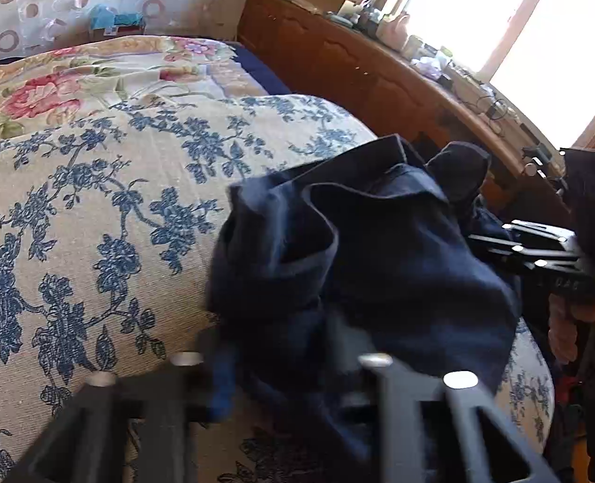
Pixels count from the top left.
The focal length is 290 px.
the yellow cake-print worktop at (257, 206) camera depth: no yellow cake-print worktop visible
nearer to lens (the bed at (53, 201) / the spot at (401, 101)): the bed at (53, 201)
